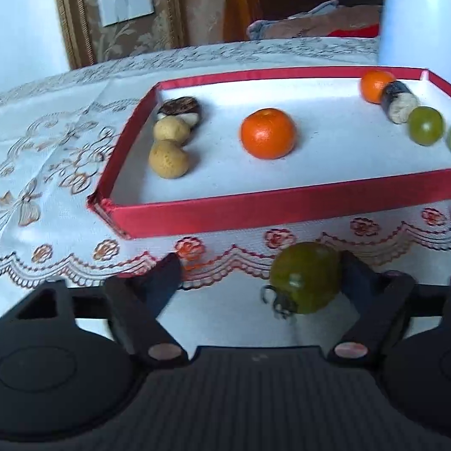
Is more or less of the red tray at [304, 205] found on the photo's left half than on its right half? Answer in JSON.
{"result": "less"}
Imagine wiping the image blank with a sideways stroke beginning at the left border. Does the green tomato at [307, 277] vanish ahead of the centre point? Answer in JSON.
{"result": "no"}
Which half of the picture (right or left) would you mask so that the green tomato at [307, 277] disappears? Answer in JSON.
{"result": "right"}
